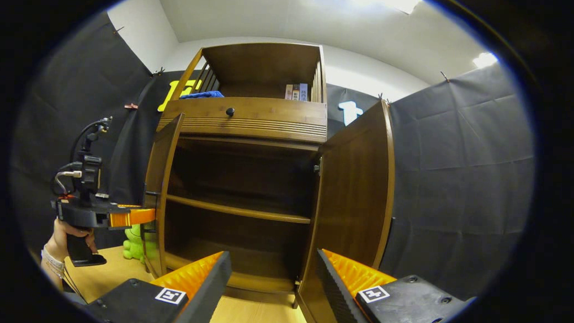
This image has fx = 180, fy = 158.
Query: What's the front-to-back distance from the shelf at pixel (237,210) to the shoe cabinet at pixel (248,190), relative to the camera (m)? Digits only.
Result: 0.313
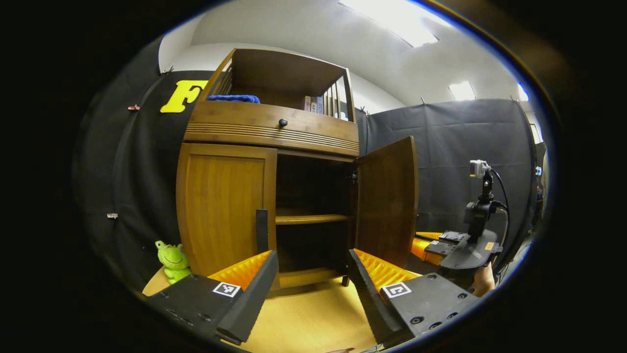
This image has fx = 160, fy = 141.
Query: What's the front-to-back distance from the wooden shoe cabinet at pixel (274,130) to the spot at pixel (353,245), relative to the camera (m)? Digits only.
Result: 0.075
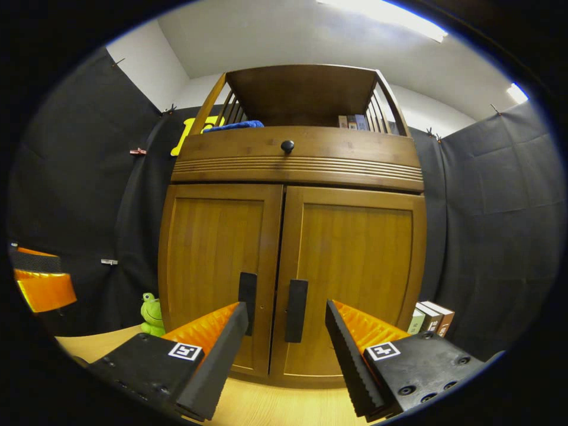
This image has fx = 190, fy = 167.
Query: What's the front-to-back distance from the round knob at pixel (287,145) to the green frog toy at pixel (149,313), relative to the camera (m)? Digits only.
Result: 0.053
